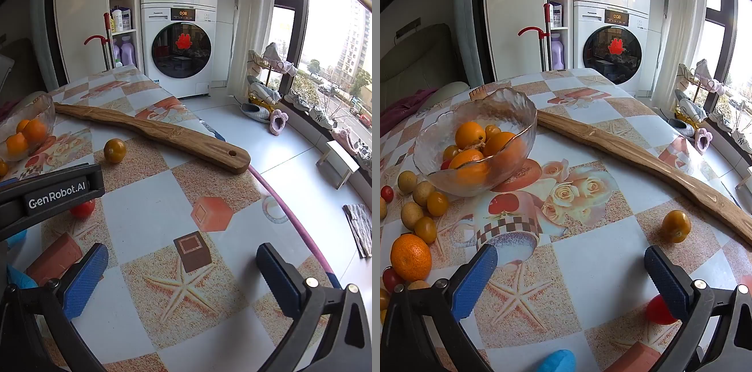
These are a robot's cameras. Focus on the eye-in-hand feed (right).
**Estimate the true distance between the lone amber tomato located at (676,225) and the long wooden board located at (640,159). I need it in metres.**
about 0.071 m

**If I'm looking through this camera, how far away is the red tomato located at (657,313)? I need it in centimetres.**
about 7.1 cm

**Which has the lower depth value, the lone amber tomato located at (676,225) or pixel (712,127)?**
the lone amber tomato located at (676,225)

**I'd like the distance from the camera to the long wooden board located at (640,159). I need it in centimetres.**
about 15.2 cm

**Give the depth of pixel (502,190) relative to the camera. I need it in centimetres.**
about 14.7 cm

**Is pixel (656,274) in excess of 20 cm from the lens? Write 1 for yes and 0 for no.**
0

